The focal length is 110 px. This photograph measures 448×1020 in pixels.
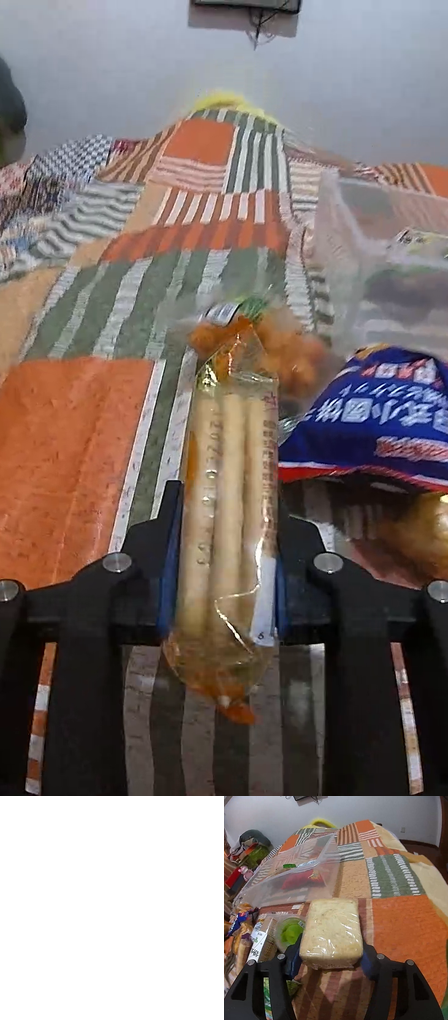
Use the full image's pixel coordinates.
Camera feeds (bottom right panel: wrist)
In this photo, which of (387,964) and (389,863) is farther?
(389,863)

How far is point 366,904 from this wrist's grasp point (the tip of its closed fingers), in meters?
0.072

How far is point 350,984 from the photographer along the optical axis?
3.32 inches

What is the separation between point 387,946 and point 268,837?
1.983 meters

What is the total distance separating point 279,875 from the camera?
14.5 cm

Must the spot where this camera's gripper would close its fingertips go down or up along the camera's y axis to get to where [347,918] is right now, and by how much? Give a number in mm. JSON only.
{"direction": "up", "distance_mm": 30}

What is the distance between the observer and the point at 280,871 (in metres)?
0.238

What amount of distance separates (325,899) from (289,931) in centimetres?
5.8

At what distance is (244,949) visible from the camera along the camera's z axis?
11.6 cm

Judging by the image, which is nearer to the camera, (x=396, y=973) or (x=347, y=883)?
(x=396, y=973)

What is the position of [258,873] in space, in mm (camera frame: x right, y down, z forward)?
(-238, -110, 252)

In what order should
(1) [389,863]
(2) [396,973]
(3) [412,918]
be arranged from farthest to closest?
(1) [389,863], (3) [412,918], (2) [396,973]

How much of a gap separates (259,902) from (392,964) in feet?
0.976

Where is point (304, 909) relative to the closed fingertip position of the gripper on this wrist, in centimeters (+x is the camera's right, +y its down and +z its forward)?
(-4.8, -3.7, 5.0)

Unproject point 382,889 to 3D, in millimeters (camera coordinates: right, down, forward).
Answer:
(75, -30, 158)

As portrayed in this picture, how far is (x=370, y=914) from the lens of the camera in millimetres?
139

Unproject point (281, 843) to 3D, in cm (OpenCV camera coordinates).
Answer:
(-86.9, -107.0, 132.9)

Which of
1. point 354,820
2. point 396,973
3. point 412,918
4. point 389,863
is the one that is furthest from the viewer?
point 354,820

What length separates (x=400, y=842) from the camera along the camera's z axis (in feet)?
4.058

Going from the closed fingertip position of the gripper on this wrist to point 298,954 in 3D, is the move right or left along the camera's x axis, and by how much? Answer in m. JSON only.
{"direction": "left", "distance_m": 0.026}

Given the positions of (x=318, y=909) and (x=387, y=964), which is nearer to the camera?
(x=387, y=964)

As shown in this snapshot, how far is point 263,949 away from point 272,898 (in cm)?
12.7

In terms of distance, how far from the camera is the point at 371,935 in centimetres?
11.7

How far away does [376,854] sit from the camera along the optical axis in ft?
0.721

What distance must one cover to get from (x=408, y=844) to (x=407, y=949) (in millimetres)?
1924

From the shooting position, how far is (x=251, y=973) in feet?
0.150

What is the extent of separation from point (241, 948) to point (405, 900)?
27.1 centimetres
